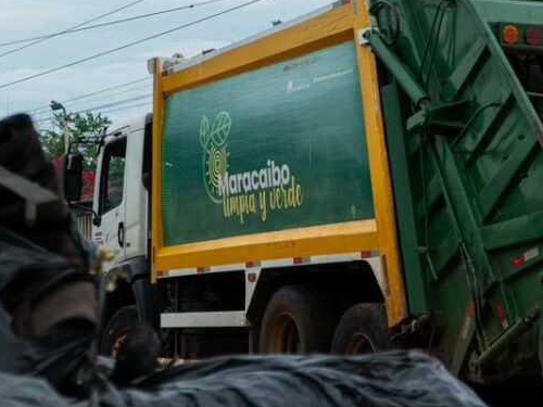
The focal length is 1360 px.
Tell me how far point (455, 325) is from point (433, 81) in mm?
1380

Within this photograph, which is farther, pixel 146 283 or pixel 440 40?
pixel 146 283

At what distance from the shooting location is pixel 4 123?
2.41 m

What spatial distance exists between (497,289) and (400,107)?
4.28 feet

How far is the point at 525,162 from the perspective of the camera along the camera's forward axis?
22.9 ft

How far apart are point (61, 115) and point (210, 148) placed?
8.41 meters

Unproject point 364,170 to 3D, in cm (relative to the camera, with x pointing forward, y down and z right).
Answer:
(806, -19, 55)

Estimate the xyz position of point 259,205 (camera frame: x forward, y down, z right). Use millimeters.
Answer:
(9150, 15, -84)

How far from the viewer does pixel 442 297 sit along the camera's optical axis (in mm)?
7646

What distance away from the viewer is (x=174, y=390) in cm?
230

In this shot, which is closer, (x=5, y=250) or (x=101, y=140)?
(x=5, y=250)

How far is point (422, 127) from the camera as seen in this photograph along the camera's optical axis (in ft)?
24.9

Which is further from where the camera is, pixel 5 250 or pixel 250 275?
pixel 250 275

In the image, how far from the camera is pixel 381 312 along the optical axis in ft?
26.1

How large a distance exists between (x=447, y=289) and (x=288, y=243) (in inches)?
57.9

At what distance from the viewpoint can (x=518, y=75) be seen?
788 cm

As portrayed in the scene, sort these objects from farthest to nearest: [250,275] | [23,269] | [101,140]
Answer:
[101,140] → [250,275] → [23,269]

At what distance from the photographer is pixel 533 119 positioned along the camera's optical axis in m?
6.92

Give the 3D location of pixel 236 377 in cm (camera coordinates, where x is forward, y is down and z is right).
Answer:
(241, 31, -6)

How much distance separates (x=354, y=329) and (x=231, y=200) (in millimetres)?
1751

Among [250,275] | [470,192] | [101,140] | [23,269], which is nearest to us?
[23,269]

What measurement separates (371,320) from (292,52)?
194 cm

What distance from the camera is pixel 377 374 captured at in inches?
98.5
